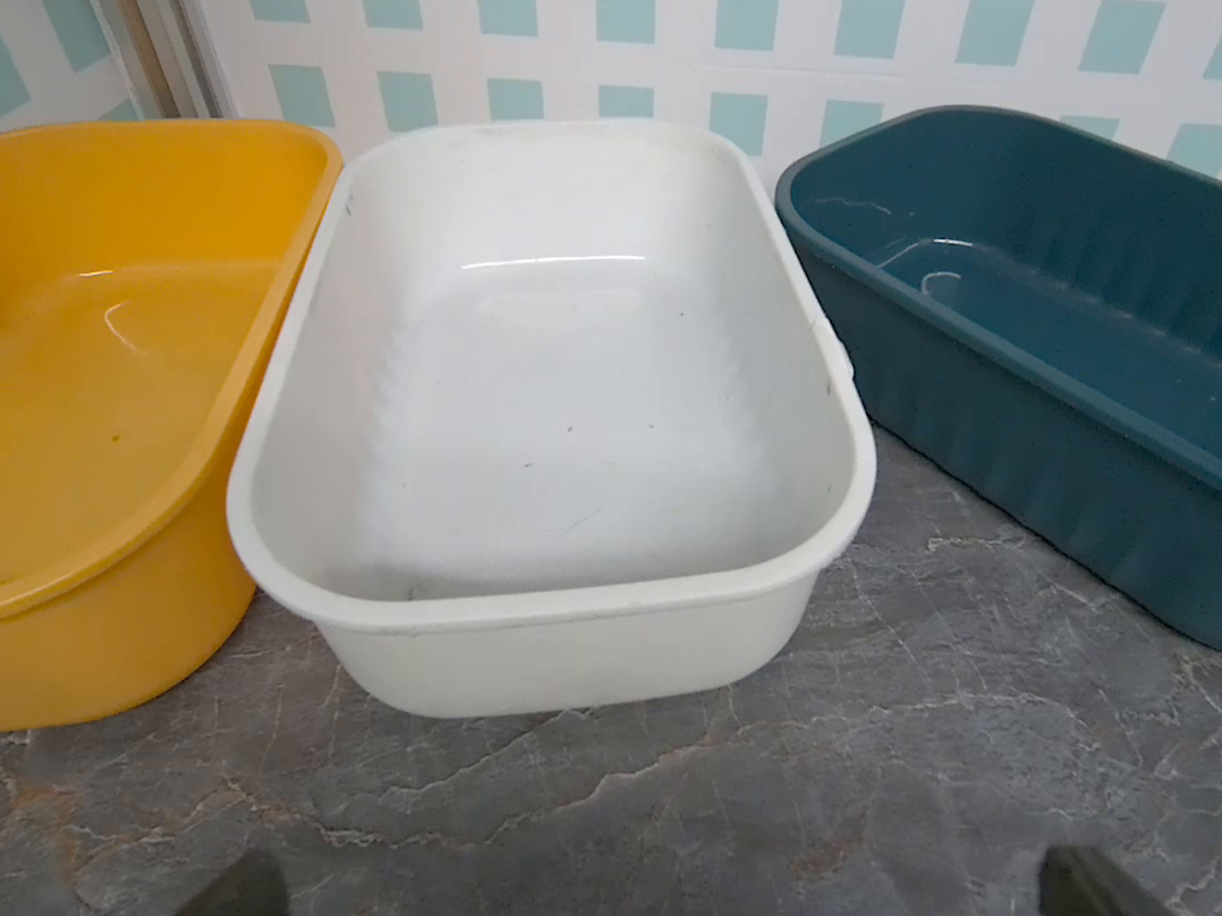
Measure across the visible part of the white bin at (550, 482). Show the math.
Actual span ≈ 15.9 cm
Edges: (244, 439), (853, 390)
Span in the image = √((853 - 244)² + (439 - 390)²) = 611 px
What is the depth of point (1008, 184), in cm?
35.4
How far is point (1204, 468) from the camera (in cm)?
19.6
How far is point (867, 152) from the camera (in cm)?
33.0
